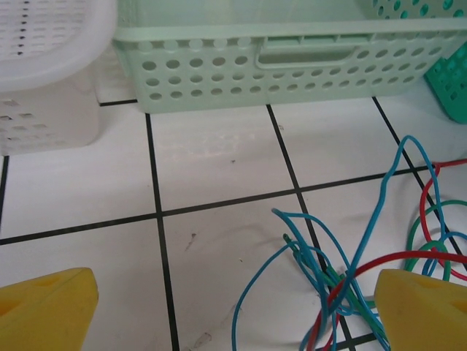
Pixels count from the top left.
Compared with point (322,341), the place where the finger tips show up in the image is higher.
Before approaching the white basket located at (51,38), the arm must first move 16.1 centimetres left and 7.0 centimetres up.
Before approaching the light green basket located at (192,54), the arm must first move 2.6 centimetres left and 6.1 centimetres up.
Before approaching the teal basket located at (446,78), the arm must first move 18.2 centimetres right and 3.9 centimetres up.
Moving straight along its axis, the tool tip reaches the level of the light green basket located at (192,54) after 11.9 centimetres.
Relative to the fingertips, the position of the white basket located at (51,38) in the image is higher.
